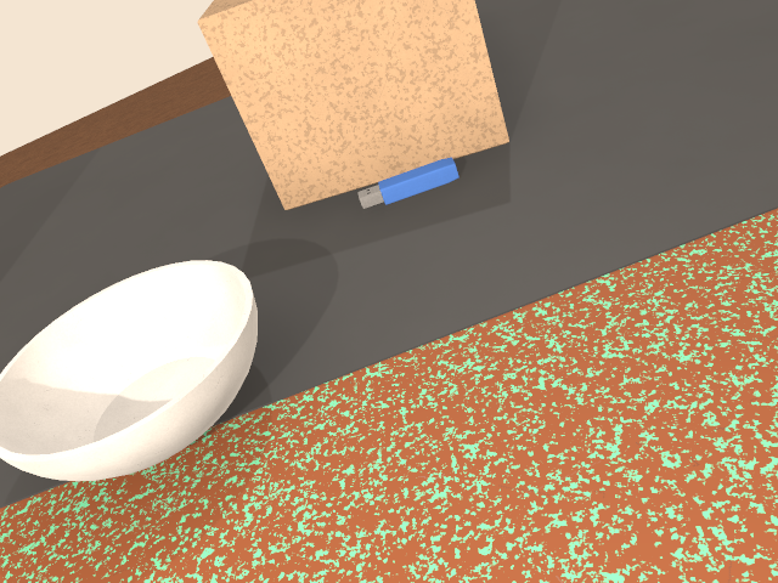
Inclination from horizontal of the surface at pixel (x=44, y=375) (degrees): 67°
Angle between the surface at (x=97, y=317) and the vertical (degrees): 18°
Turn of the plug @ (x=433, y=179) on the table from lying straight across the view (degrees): 7°
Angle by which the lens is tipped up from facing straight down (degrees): 57°
